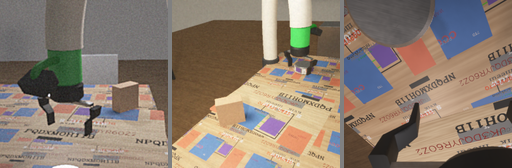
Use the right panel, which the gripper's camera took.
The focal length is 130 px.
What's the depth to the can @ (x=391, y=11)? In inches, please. approx. 4.9 inches
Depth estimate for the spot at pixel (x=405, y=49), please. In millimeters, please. approx. 174 millimeters
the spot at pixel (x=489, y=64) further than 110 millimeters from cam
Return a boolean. true
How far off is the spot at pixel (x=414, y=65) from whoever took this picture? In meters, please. approx. 0.184 meters
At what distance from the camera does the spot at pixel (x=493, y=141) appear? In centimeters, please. approx. 24.8 centimeters
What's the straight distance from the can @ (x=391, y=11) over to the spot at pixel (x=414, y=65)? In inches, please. approx. 3.0 inches
